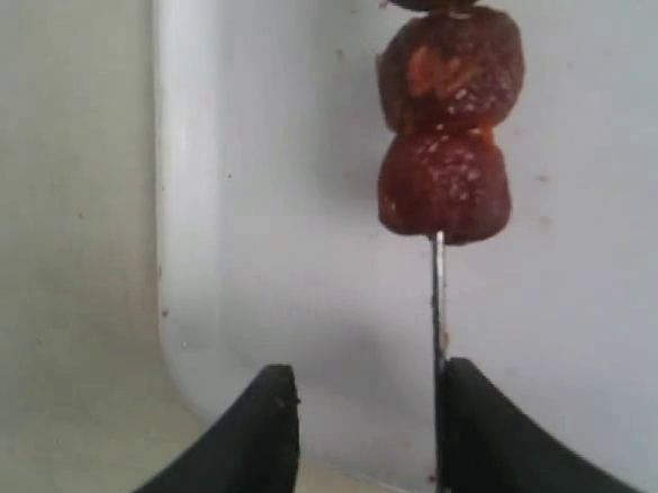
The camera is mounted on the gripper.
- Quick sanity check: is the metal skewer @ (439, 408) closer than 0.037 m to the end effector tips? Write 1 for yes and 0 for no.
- 1
